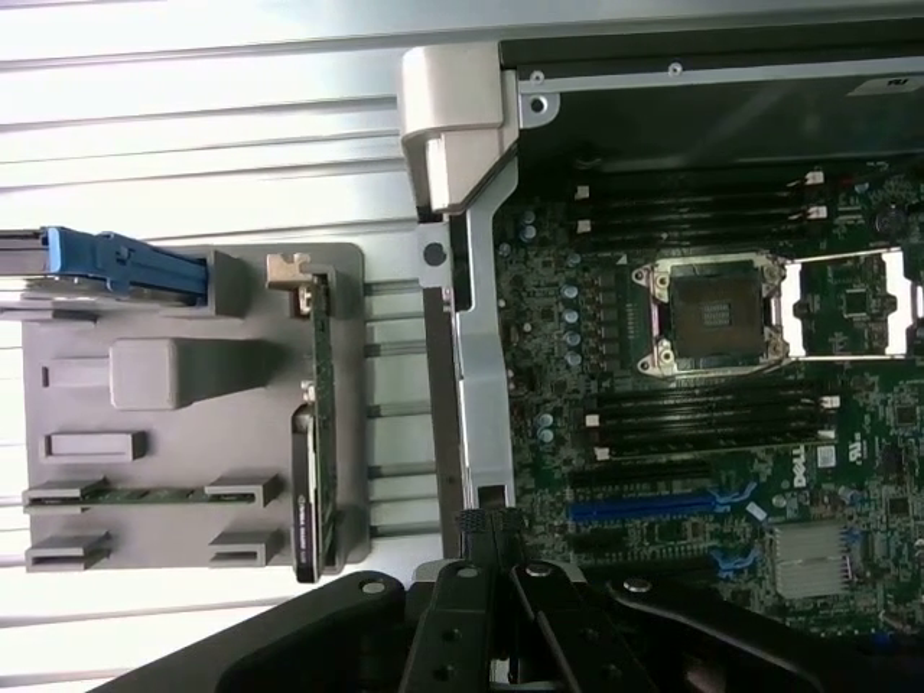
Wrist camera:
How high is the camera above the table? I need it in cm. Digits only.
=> 37.1
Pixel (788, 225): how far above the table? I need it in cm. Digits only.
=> 2.0
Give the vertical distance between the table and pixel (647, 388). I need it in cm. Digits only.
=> 1.8
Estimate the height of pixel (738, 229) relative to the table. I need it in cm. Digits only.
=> 1.8
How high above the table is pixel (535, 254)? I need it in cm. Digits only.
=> 1.8
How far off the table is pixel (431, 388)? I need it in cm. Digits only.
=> 1.6
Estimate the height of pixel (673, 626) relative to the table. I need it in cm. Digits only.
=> 28.0
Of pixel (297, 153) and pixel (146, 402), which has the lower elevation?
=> pixel (297, 153)
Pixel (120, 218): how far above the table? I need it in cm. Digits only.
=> 0.0
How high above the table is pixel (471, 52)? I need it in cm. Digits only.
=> 17.0
